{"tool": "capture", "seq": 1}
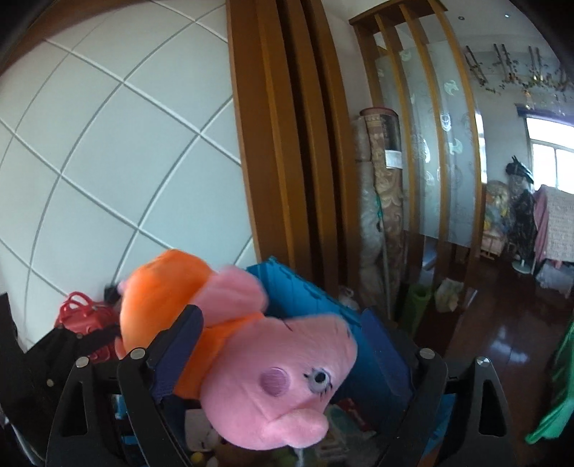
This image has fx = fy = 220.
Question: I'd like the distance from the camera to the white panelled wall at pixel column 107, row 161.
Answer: Roughly 57.5 centimetres from the viewpoint.

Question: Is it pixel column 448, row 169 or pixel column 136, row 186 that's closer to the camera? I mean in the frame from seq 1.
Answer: Going with pixel column 136, row 186.

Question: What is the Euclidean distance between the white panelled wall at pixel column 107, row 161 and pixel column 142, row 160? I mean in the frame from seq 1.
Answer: Best guess: 14.2 centimetres.

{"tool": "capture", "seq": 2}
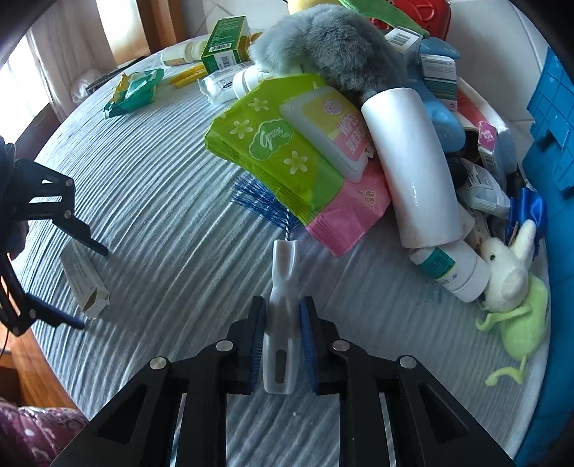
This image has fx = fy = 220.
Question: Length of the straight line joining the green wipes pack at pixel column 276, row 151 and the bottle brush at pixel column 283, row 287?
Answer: ~7.0 centimetres

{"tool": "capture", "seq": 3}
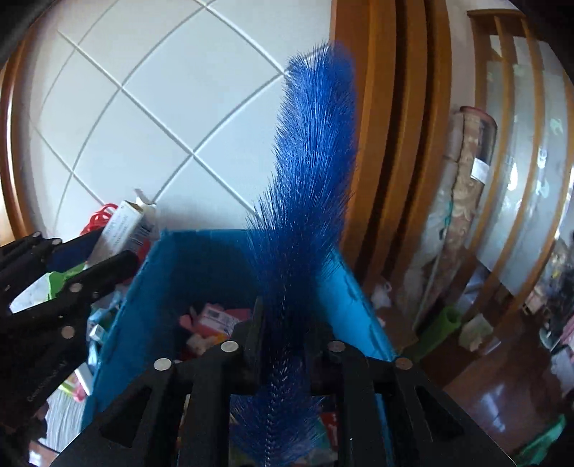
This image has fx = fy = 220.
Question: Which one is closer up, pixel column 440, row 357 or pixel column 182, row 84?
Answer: The closer one is pixel column 182, row 84.

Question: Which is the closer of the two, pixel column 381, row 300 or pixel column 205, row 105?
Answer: It's pixel column 205, row 105.

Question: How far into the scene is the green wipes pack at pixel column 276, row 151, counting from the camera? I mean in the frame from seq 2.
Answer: 9.6 centimetres.

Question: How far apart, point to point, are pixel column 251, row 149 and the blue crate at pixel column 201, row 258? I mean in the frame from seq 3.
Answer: Best guess: 41.8 centimetres.

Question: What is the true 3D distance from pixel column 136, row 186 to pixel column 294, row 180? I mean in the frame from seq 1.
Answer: I get 58.8 centimetres.

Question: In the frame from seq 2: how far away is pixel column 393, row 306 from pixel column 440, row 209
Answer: 6.6 centimetres or so.

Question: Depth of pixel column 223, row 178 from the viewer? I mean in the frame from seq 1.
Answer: 81.1 centimetres.

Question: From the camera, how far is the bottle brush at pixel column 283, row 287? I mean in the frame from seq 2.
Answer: I'd estimate 11.9 centimetres.

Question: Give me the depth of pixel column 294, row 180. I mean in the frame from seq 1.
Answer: Maybe 79.0 centimetres.

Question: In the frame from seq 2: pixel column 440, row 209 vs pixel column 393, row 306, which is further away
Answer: I'd go with pixel column 393, row 306.

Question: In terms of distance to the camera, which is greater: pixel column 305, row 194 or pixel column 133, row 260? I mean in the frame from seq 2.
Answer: pixel column 133, row 260

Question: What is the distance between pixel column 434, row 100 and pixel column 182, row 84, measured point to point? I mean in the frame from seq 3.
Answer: Roughly 88.7 centimetres.

